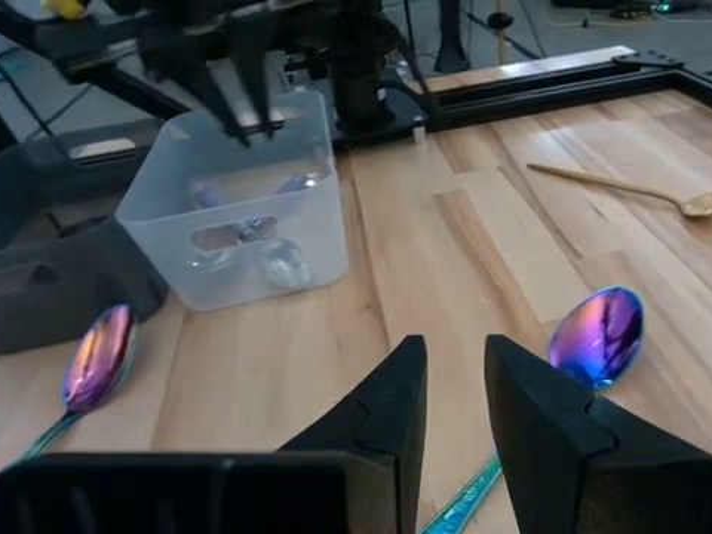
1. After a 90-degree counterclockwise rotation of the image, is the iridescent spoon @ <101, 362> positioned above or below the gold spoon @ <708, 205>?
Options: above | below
below
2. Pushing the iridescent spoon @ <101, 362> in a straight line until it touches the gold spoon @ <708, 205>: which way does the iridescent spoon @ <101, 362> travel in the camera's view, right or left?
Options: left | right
right
